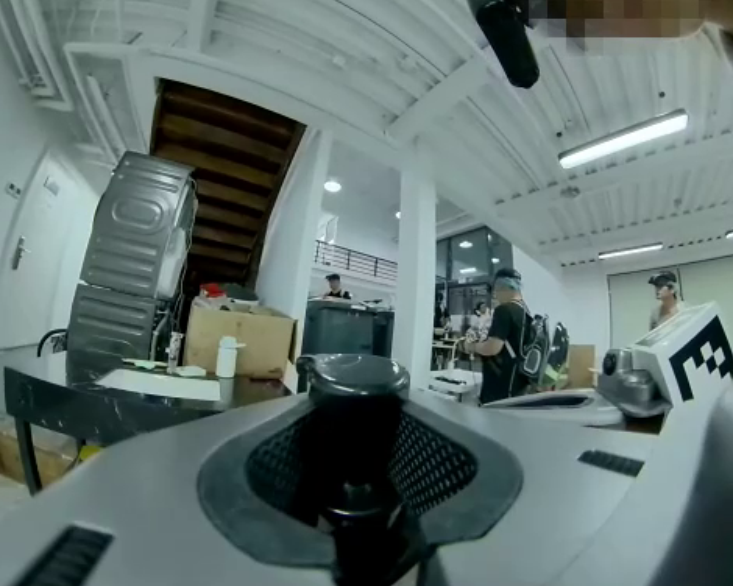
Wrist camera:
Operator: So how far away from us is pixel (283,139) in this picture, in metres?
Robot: 1.81
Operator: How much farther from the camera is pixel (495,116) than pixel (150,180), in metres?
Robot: 0.61
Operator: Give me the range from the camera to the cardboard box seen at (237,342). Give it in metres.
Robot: 1.06
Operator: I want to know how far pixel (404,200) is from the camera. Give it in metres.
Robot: 2.08
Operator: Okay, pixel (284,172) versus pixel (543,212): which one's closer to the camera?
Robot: pixel (284,172)
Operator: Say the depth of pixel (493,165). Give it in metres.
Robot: 2.25
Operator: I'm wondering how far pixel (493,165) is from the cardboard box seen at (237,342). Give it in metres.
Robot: 2.89
